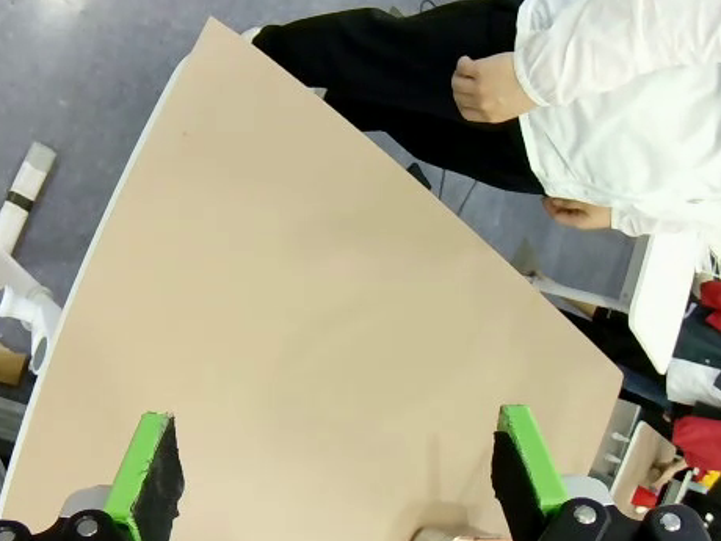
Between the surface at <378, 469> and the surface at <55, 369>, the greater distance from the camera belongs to the surface at <378, 469>.
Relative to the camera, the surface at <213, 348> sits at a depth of 43 centimeters.
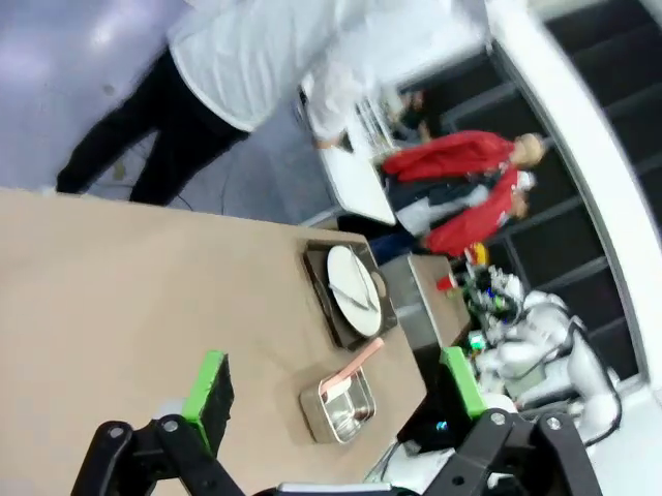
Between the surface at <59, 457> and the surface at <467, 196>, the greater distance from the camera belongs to the surface at <467, 196>.
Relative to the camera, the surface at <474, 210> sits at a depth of 188 centimeters.
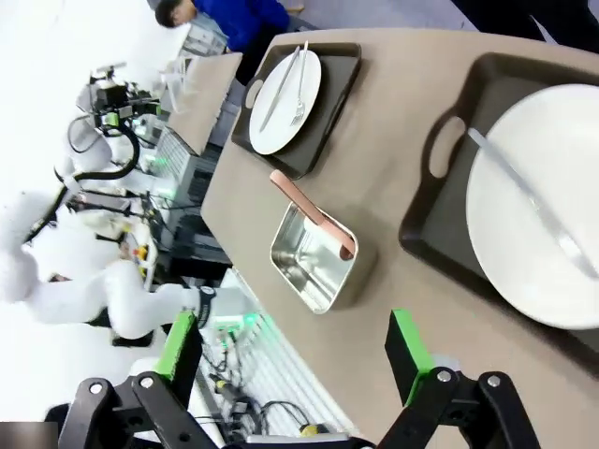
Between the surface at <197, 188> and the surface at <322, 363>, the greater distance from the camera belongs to the surface at <197, 188>.
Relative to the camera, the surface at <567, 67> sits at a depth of 26 centimeters.
